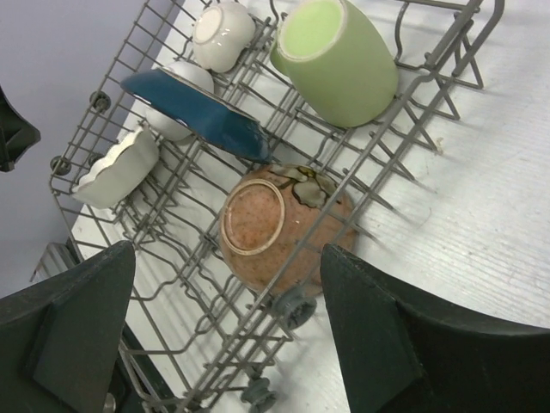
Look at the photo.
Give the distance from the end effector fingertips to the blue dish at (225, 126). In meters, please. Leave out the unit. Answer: 0.176
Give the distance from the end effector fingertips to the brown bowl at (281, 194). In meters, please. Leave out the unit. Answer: 0.159
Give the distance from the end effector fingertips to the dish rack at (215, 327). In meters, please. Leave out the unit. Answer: 0.272
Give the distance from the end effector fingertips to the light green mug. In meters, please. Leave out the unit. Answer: 0.192
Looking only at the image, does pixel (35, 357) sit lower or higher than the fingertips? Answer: lower
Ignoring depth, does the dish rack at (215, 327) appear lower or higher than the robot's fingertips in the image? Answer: lower
